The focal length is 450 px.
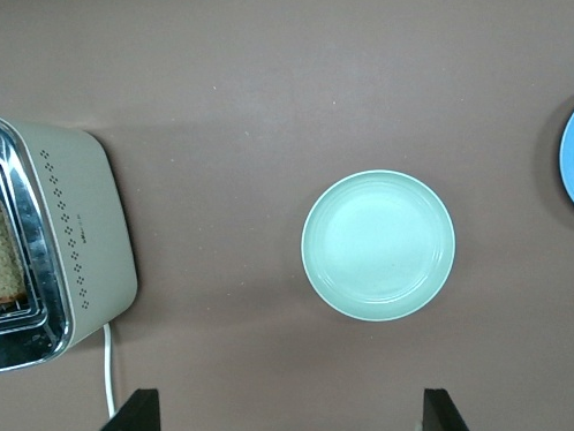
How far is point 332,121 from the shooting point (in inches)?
22.97

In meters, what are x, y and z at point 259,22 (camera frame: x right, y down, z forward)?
(-0.034, -0.246, 0.578)

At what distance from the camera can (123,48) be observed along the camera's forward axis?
59.6 centimetres

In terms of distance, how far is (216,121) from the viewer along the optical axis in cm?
59.6

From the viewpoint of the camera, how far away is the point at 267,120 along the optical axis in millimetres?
590

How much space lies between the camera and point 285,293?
61.3cm

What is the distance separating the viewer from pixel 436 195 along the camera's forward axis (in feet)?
1.907

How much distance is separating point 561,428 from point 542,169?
0.371 meters

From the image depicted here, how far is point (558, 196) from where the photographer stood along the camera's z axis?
567 mm

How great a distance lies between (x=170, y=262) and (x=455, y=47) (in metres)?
0.471

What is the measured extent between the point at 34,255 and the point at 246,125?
0.287 meters

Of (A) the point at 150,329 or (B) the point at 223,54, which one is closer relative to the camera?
(B) the point at 223,54

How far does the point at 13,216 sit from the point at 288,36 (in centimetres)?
37.3

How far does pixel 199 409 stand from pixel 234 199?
1.002ft

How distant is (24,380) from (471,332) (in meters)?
0.636

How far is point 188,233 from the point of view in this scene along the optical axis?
2.017ft

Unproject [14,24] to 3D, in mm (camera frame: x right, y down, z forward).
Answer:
(-348, -244, 604)

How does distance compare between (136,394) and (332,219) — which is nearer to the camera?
(136,394)

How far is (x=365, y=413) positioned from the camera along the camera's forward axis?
0.620 m

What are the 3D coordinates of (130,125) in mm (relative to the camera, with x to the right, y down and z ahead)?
(-204, -118, 606)

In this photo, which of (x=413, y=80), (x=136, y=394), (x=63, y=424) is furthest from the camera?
(x=63, y=424)

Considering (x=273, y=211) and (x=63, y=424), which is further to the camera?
(x=63, y=424)

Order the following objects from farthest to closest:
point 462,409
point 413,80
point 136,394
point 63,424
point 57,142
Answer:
point 63,424 → point 462,409 → point 413,80 → point 57,142 → point 136,394
